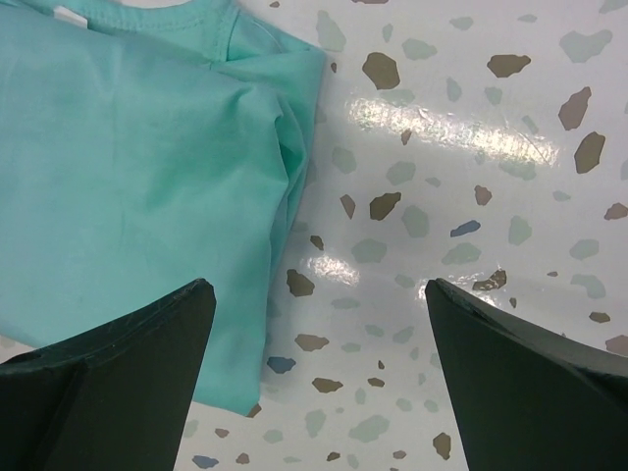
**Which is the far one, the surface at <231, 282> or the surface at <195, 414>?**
surface at <195, 414>

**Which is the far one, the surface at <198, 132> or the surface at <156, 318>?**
surface at <198, 132>

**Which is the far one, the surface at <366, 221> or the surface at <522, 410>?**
surface at <366, 221>

